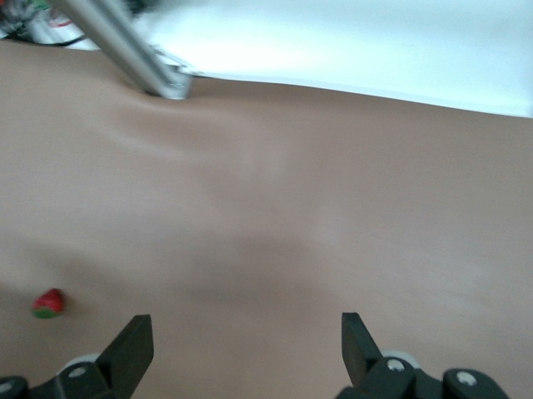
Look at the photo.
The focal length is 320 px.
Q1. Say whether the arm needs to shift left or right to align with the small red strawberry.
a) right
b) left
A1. b) left

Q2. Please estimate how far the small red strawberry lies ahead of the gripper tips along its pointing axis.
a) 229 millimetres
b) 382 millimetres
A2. a) 229 millimetres

